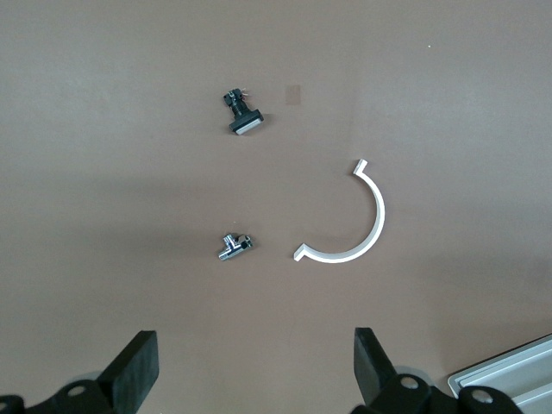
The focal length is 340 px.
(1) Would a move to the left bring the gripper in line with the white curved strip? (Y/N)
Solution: N
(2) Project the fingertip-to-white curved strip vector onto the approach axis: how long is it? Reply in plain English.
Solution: 39 centimeters in the pointing direction.
